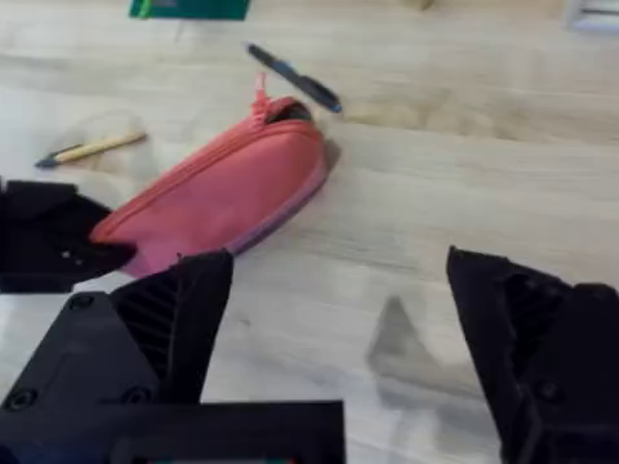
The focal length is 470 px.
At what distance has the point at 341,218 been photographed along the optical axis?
0.444 meters

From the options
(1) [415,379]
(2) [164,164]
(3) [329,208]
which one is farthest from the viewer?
(2) [164,164]

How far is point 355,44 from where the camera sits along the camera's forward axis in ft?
1.580

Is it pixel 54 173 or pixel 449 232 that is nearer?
pixel 449 232

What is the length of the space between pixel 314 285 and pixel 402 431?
0.145 m

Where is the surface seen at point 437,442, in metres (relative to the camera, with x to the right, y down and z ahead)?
(0.103, 0.170, 0.377)

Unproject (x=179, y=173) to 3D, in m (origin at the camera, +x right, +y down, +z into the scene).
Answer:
(-0.109, -0.050, 0.404)

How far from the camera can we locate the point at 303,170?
16.45 inches

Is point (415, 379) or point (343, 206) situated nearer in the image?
point (415, 379)

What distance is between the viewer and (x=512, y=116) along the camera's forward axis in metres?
0.413

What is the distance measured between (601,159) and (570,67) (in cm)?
9.0

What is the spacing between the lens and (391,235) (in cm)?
42.5

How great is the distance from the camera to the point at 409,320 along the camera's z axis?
0.404m

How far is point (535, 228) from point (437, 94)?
0.155 meters

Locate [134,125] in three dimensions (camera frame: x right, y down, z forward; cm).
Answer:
(-19.9, -12.2, 54.9)

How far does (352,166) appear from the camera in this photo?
0.452 meters

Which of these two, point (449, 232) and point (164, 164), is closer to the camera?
point (449, 232)

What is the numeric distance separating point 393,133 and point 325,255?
134 millimetres

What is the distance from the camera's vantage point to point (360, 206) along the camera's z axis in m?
0.441

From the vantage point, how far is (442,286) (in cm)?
40.1

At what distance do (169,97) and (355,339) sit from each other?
342mm

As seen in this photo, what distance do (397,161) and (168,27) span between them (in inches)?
13.06

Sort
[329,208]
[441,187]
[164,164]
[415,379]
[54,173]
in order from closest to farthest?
[415,379]
[441,187]
[329,208]
[164,164]
[54,173]
